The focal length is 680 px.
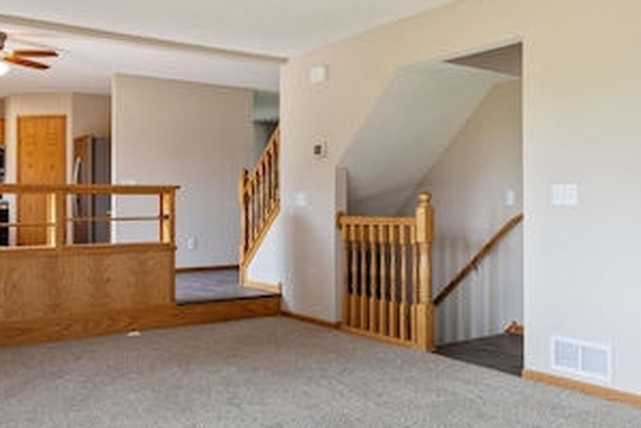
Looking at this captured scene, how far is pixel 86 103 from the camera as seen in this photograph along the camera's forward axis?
923cm

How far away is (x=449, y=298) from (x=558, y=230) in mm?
2596

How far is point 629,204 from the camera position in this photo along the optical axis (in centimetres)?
342

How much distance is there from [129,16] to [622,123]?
355 centimetres

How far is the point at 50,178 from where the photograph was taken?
366 inches

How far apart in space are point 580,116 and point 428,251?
5.17 ft

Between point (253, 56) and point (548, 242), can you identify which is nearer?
point (548, 242)

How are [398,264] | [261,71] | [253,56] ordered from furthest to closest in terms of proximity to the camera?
[261,71] → [253,56] → [398,264]

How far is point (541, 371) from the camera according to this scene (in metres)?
3.90

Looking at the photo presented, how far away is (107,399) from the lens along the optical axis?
3.73 meters

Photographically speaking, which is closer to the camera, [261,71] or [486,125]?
[486,125]

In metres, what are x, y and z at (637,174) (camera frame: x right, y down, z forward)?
(1.64, -0.20, 3.38)

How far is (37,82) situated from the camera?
8.44 m

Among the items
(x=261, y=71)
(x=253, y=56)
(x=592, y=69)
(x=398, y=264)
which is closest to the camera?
(x=592, y=69)

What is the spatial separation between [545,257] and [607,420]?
3.37 feet

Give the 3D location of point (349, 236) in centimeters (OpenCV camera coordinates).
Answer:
(26, 19, 571)

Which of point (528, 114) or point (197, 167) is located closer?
point (528, 114)

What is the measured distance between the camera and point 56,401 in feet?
12.2

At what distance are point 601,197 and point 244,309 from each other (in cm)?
359

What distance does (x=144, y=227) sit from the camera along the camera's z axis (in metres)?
8.03

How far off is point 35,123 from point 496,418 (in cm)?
779

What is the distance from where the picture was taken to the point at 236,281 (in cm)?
753

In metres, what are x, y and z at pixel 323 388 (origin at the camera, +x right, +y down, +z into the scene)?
(0.03, 0.97, 3.83)
